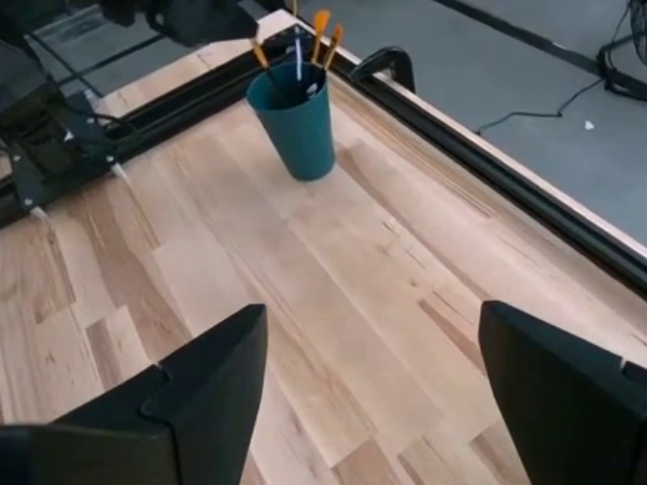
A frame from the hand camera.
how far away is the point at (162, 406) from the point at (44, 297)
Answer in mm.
527 mm

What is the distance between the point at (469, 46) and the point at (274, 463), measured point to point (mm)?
2163 mm

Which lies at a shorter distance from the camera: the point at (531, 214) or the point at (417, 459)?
the point at (417, 459)

